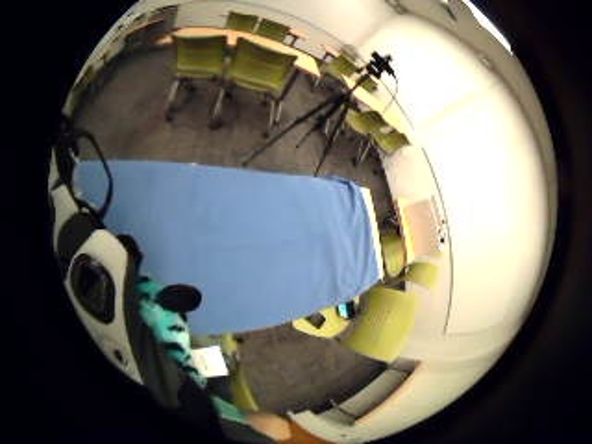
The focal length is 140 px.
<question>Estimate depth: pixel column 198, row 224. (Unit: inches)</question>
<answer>11.8</answer>
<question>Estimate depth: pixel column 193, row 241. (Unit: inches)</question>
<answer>11.2</answer>
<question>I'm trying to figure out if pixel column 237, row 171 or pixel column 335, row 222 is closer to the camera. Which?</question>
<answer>pixel column 237, row 171</answer>
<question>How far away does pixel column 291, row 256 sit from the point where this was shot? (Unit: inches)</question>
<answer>16.3</answer>
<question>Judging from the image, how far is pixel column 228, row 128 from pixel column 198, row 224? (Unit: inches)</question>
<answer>50.0</answer>
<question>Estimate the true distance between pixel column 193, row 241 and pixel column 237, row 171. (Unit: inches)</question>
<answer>9.1</answer>
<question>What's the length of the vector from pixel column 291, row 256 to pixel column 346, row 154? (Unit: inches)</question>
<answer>77.4</answer>
